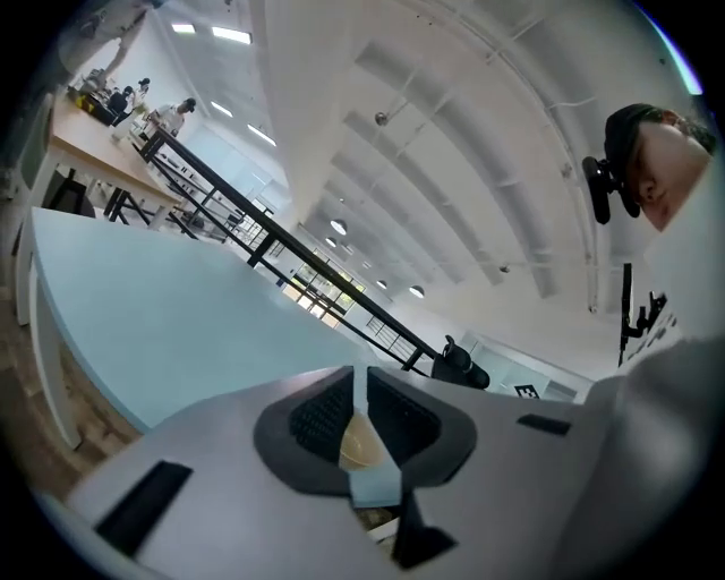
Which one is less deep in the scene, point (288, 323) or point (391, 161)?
point (288, 323)
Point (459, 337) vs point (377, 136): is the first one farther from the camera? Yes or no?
Yes
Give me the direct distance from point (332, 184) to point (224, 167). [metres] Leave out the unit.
3.43
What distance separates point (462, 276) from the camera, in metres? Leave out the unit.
4.93
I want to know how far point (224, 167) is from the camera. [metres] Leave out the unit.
3.69
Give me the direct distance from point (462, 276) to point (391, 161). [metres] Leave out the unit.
3.93
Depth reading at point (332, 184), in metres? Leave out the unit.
5.01
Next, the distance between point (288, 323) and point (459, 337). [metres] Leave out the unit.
5.55
